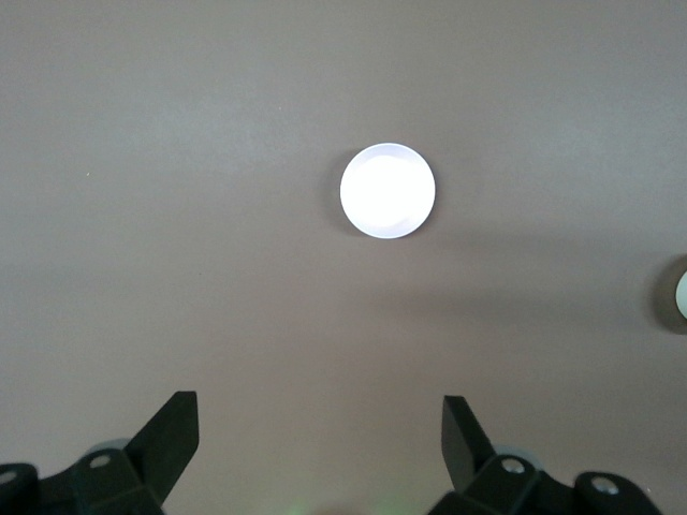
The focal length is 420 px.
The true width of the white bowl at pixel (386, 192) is 12.4 centimeters.
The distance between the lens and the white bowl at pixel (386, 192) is 56.0 centimeters.
